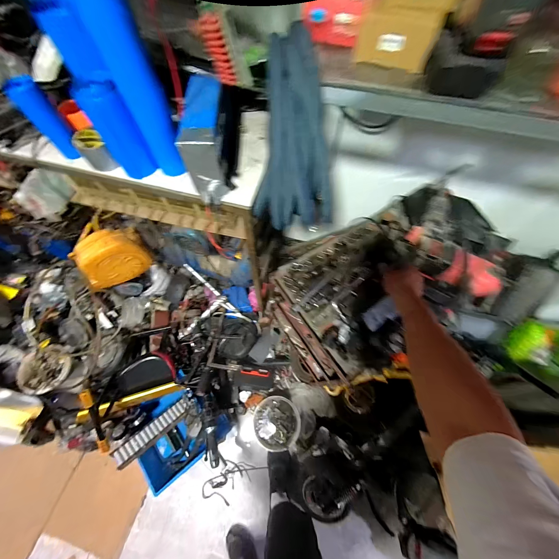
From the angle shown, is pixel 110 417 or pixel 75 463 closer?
pixel 110 417

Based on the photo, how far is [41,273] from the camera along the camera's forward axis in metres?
1.321

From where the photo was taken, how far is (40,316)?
48.41 inches

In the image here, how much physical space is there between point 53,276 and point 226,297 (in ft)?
3.288

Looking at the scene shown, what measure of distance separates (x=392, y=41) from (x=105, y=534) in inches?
72.35

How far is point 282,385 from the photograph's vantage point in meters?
1.226

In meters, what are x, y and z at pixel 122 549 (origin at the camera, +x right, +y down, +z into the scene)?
(-0.649, 1.112, 0.986)

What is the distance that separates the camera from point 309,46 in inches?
15.84

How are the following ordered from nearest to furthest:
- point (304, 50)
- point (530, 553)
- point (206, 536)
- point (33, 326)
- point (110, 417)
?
1. point (530, 553)
2. point (304, 50)
3. point (110, 417)
4. point (206, 536)
5. point (33, 326)

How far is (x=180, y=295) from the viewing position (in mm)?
1310

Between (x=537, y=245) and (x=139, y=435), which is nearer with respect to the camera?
(x=139, y=435)

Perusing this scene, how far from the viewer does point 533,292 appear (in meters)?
0.962

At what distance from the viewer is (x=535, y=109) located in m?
0.390

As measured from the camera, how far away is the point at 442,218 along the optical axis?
74.4 cm

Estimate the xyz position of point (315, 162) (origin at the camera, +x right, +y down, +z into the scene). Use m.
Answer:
(0.071, -0.229, 0.468)

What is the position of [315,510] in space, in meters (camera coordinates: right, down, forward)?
(0.148, 0.937, 0.967)

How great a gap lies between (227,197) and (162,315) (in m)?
1.011

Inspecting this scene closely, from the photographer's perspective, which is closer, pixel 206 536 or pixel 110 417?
pixel 110 417

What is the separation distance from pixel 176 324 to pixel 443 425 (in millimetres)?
1277

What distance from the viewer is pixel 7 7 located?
26.12 inches

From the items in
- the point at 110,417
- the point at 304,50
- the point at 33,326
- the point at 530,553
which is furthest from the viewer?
the point at 33,326

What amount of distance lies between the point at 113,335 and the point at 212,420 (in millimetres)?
679

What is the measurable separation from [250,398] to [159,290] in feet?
2.477
